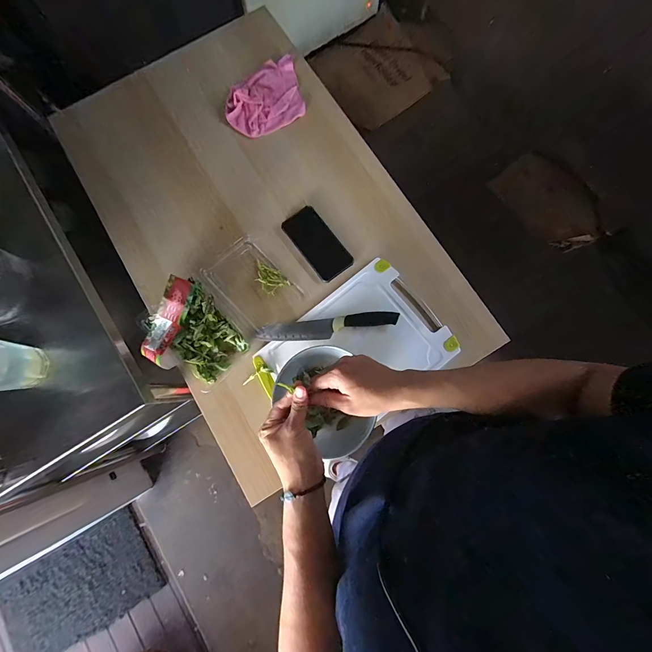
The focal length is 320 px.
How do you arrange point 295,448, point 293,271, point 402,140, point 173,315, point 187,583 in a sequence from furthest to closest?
1. point 402,140
2. point 187,583
3. point 293,271
4. point 173,315
5. point 295,448

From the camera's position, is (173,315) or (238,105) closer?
(173,315)

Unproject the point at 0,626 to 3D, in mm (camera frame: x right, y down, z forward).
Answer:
(-1327, 1228, 1293)

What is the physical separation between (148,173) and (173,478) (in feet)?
3.739

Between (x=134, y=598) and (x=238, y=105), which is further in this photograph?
(x=134, y=598)

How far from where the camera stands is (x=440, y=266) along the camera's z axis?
648 mm

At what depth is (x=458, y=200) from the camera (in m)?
1.656

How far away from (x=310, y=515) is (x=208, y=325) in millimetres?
405

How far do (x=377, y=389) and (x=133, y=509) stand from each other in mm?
1436

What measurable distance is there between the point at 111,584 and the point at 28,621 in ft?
1.188

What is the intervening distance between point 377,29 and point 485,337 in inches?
71.62

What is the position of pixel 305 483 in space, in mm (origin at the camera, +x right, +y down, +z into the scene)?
(-23, 177, 356)

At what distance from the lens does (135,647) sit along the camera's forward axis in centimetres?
124.4

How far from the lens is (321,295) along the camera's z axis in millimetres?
652

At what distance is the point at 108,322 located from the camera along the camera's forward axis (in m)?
0.517

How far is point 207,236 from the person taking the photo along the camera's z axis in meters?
0.693

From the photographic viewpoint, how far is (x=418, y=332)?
0.632 m

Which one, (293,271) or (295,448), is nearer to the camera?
(295,448)

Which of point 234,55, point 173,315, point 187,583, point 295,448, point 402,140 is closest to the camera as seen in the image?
point 295,448

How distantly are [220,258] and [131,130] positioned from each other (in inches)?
15.49

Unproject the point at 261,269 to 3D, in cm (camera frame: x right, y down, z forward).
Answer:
(-13.5, -12.0, 66.6)

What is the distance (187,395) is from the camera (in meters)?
0.654

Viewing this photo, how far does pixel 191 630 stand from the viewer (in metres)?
1.245
